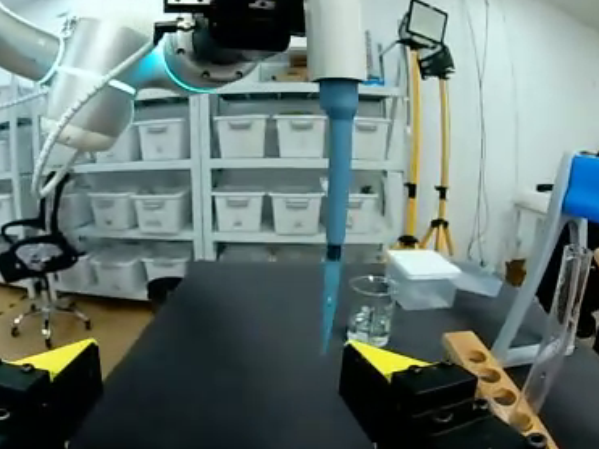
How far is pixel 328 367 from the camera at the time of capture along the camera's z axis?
388 millimetres

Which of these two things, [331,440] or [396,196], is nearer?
[331,440]

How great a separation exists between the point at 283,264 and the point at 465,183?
85.02 inches

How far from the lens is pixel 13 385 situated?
52mm

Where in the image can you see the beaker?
[372,309]

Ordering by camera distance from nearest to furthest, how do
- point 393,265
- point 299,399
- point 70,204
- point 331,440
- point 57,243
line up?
1. point 331,440
2. point 299,399
3. point 393,265
4. point 57,243
5. point 70,204

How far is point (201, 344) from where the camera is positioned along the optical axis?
0.42 meters

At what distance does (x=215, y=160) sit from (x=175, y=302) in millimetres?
1408

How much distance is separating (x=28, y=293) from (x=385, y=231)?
8.590 ft

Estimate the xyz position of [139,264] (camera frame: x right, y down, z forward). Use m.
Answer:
(-0.989, 0.251, 1.954)

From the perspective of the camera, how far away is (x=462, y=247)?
2.50 meters

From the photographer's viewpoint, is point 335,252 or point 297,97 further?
point 297,97

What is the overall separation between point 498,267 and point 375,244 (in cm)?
127.4

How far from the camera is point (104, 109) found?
0.31 m

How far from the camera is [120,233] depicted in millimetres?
1863

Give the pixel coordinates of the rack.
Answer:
(502, 390)

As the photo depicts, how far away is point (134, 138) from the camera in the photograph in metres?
1.80

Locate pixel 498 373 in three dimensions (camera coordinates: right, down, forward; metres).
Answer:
(0.174, 0.120, 0.231)

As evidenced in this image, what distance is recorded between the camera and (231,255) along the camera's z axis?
2105 millimetres
